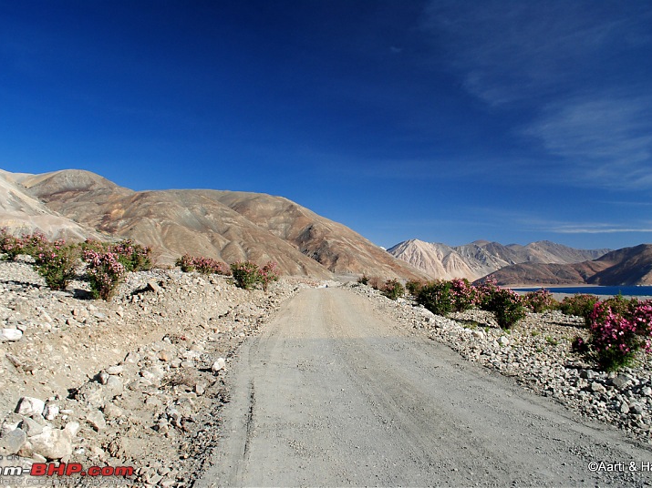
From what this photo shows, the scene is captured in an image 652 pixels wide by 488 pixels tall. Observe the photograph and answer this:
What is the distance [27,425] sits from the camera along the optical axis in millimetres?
4395

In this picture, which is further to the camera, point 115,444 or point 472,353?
point 472,353

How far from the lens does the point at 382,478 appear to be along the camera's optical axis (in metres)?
4.44

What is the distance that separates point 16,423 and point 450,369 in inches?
327

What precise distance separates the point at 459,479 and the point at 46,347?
746cm

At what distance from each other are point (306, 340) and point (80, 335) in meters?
6.59

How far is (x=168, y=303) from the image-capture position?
1329cm

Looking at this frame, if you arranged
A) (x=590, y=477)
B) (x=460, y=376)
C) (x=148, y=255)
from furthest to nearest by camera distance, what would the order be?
1. (x=148, y=255)
2. (x=460, y=376)
3. (x=590, y=477)

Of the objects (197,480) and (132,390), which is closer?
(197,480)

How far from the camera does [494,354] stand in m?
10.2

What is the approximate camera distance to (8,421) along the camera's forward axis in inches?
178

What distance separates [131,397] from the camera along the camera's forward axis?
6.58 metres

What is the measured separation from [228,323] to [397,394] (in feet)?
29.5

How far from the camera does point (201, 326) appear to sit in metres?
12.9

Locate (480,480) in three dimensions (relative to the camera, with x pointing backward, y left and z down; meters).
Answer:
(-4.37, -1.88, 2.90)

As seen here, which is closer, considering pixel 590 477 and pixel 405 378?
pixel 590 477

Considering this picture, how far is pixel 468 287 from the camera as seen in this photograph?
20.6 metres

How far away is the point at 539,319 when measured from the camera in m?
26.0

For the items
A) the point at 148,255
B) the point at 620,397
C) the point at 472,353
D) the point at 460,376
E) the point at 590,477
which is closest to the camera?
the point at 590,477

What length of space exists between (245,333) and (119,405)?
6.82 m

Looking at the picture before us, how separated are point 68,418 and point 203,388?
249cm

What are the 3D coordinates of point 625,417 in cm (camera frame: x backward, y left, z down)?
(-598, -501, 292)

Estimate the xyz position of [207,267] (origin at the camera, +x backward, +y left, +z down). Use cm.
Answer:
(-2752, 907, 182)
